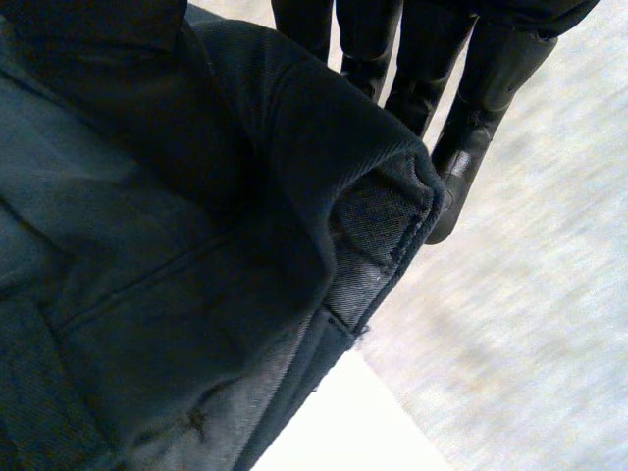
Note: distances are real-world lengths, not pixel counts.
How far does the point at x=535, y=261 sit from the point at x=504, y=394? distance from the point at x=504, y=394 to the point at x=535, y=261 is roughly 20 cm
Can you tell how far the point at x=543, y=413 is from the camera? The picture puts the point at x=543, y=413 at a depth of 53 cm.
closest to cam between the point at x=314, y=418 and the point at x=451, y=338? From the camera's viewpoint, the closer of the point at x=314, y=418 and the point at x=451, y=338 is the point at x=314, y=418.
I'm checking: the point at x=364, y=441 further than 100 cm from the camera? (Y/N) N
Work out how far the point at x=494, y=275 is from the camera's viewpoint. The distance between the lens and the point at x=494, y=275 is 54 cm.
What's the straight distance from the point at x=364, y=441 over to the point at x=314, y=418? The point at x=314, y=418 lies at a distance from the point at x=364, y=441 of about 9 cm.
